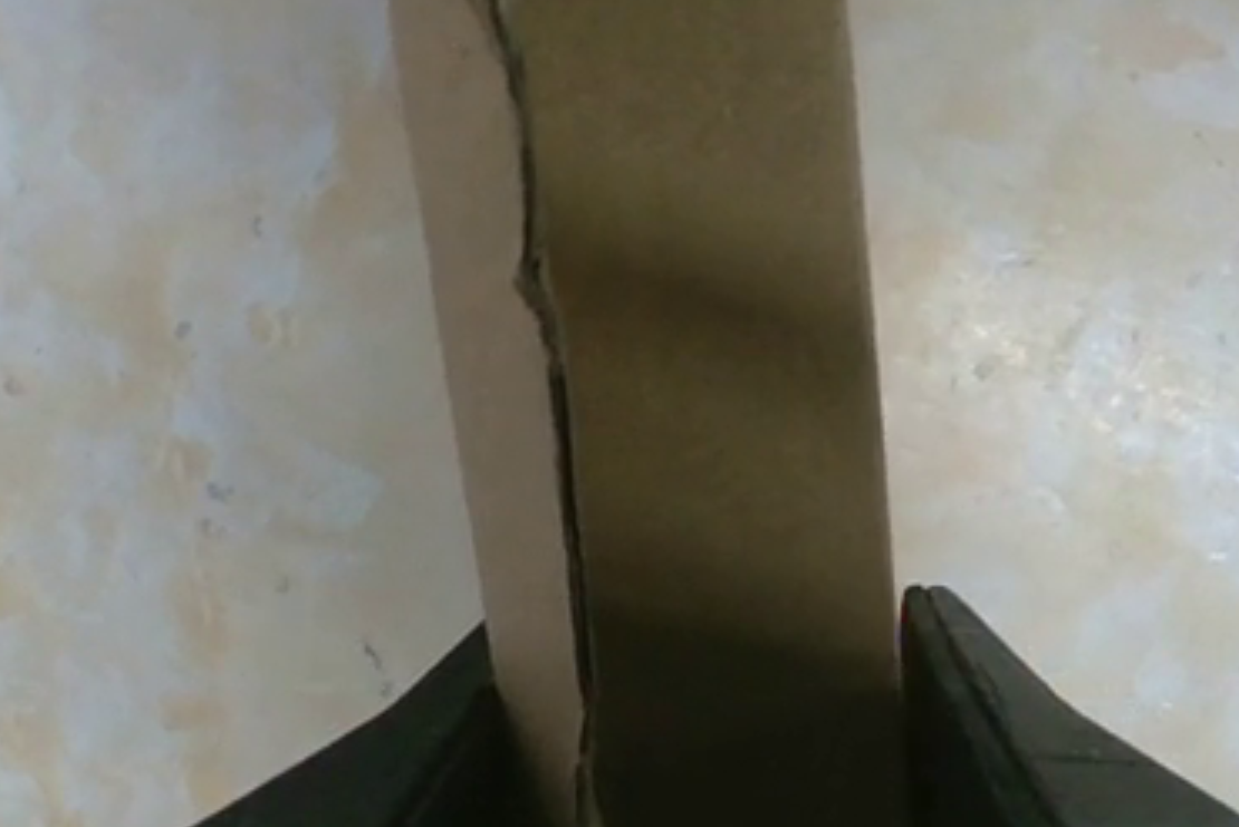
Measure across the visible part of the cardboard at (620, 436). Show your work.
True span ≈ 3.3 cm
Edges: (462, 451), (878, 412)
Span in pixels = √((878 − 462)² + (451 − 412)²) = 418 px
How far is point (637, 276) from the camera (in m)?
0.10
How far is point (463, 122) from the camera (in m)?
0.10
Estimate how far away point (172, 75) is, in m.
0.23
